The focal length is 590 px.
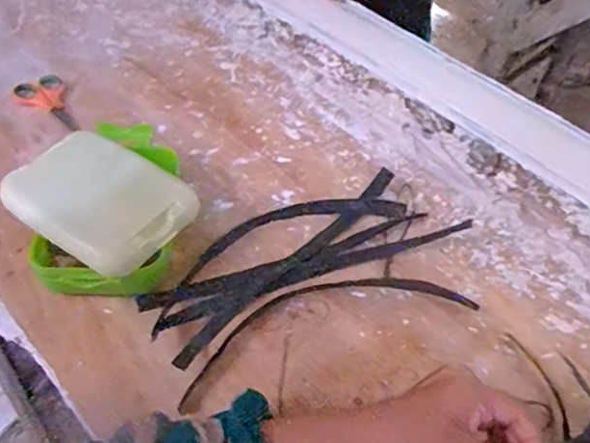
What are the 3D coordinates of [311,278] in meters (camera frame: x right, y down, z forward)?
(0.015, 0.054, 0.557)

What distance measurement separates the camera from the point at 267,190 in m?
0.627

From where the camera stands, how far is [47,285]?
49.0 centimetres

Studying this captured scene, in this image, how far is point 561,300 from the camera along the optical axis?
565mm

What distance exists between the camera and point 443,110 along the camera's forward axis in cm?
69.0

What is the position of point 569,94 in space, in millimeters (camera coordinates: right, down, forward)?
(1101, -508, 2378)

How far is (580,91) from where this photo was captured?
2.346 m

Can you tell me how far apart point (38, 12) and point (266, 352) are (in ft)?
2.050

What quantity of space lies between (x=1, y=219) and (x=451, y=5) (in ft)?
7.831

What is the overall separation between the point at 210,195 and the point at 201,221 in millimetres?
39

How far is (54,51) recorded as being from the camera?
0.776 metres

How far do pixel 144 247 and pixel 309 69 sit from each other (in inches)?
15.36

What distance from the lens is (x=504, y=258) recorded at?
0.593m

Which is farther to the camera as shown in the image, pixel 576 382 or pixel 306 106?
pixel 306 106

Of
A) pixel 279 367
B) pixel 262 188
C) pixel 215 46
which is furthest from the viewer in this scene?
pixel 215 46

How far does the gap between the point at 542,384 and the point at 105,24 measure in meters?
0.707

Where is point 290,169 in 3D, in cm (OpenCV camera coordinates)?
(-0.5, -5.8, 65.2)

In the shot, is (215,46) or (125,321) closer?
(125,321)

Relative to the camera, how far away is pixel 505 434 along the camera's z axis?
14.48 inches

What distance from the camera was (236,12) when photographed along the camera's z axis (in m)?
0.871

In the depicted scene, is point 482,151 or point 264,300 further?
point 482,151

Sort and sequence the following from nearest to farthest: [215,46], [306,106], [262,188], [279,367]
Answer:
1. [279,367]
2. [262,188]
3. [306,106]
4. [215,46]

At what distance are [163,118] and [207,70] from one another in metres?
0.110
